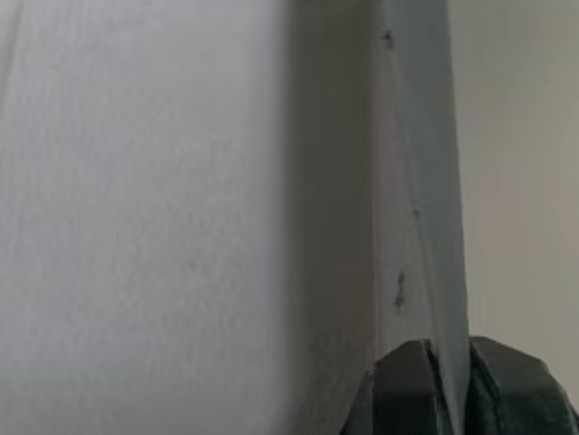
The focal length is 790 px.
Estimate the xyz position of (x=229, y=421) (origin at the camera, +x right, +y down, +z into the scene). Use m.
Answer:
(-0.007, 0.026, 0.099)

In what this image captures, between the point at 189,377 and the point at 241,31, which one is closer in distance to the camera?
the point at 189,377

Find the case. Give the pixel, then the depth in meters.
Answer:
(135, 313), 0.110 meters

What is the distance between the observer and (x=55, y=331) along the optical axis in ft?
0.353

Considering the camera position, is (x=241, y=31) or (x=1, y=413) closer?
(x=1, y=413)

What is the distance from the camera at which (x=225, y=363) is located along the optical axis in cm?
10.4

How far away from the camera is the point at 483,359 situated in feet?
0.246

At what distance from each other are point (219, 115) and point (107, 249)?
0.028 m

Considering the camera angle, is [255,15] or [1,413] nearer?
[1,413]

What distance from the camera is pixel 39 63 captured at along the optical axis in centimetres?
13.9

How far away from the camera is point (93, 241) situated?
117 millimetres

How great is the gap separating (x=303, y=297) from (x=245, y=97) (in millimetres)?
37

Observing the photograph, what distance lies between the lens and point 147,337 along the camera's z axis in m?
0.107

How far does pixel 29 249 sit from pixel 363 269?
0.156ft

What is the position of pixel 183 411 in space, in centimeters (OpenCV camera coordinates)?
(-1.3, 2.5, 10.0)

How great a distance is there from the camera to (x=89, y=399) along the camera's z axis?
0.102m

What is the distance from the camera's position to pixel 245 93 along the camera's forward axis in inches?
5.07
